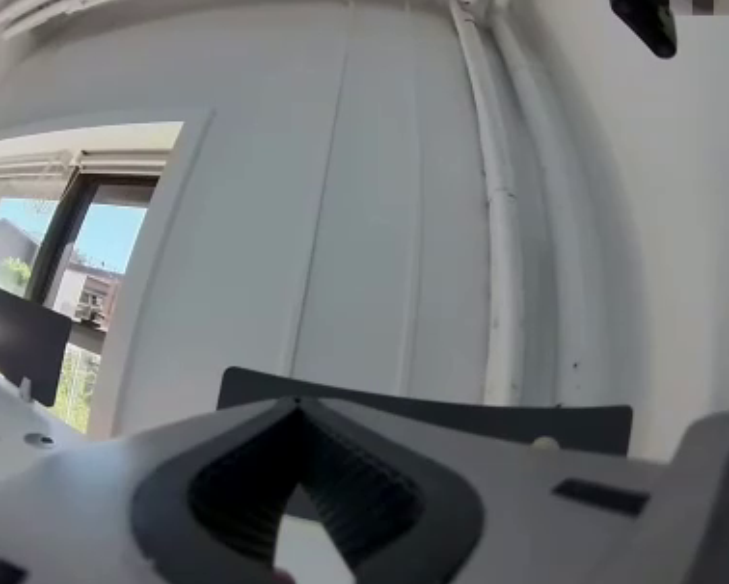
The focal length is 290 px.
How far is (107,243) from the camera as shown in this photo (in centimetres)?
96.7

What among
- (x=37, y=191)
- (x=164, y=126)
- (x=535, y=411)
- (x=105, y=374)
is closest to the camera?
(x=535, y=411)

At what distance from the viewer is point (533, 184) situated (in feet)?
3.03

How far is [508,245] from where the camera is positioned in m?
0.74

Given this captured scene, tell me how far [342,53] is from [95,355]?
164.4 cm

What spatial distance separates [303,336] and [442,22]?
5.152 feet

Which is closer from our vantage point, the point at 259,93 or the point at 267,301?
the point at 267,301

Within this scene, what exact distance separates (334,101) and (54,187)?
4.806ft

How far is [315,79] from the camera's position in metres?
0.92

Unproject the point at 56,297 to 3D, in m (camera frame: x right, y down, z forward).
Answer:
(-1.385, 0.075, 0.880)

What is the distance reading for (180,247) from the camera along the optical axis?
73.2 centimetres

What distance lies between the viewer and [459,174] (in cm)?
89.1

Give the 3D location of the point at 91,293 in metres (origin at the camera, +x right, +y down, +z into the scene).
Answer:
(-1.163, 0.044, 0.919)

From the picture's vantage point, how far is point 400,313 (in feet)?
2.56

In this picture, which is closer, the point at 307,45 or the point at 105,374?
the point at 105,374

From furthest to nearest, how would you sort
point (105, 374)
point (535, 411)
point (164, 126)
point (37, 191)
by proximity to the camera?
point (37, 191) > point (164, 126) > point (105, 374) > point (535, 411)

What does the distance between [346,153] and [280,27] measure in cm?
83.1

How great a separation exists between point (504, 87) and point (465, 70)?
0.18m

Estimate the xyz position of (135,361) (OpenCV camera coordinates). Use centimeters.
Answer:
(-62.1, 21.5, 65.0)

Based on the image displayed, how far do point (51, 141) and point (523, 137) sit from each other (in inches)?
82.70

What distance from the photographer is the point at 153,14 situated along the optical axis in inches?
37.53

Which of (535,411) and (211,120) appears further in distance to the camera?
(211,120)

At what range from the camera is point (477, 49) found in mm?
956
